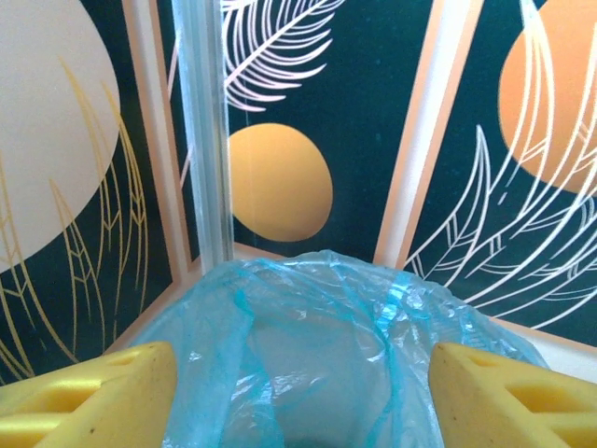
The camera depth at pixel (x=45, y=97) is 28.2 cm.
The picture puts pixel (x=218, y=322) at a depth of 26.3 cm.
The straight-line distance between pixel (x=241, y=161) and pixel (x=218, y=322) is 28.5 cm.
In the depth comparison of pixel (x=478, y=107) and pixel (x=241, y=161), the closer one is pixel (x=478, y=107).
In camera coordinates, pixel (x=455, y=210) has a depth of 42.9 cm.
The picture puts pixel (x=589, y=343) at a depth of 45.7 cm.
